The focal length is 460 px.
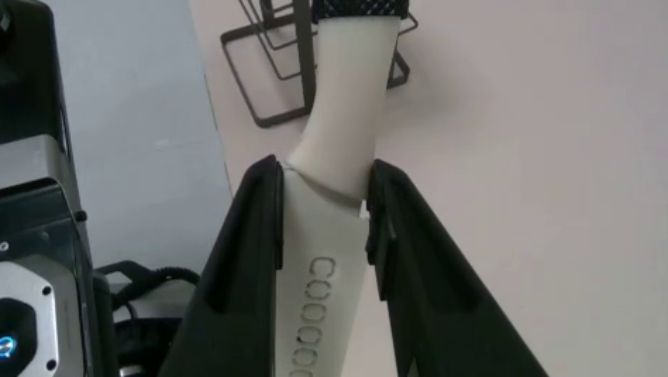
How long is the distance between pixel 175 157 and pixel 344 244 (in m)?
1.18

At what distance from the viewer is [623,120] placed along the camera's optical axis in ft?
1.34

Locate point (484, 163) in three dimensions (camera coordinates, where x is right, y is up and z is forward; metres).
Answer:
(0.124, 0.021, 0.395)

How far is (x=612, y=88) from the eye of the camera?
0.42 m

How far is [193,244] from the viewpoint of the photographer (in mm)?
1113

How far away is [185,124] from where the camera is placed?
4.171 feet

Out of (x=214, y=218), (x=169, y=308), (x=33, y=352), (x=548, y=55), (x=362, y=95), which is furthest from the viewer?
(x=214, y=218)

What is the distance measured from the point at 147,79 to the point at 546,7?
3.892 ft

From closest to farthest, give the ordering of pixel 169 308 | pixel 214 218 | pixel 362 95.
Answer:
1. pixel 362 95
2. pixel 169 308
3. pixel 214 218

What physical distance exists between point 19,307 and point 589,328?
42.5 cm

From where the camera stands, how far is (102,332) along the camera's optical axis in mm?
374

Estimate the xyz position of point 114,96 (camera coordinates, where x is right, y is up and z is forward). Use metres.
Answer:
(-0.661, 0.276, 1.325)

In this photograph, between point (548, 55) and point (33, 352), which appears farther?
point (548, 55)

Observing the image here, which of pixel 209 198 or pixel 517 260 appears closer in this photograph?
pixel 517 260

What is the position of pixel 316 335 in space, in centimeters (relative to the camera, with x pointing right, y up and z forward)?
(-0.6, -4.9, 15.2)

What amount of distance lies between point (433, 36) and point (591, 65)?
14.2 cm

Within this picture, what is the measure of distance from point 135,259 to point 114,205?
0.17 meters

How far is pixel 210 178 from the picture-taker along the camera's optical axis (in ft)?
3.92

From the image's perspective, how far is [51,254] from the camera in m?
0.37

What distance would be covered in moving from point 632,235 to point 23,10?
604mm

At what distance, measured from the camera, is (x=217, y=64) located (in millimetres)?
454

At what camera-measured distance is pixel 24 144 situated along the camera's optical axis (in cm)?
38.4

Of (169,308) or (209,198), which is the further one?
(209,198)
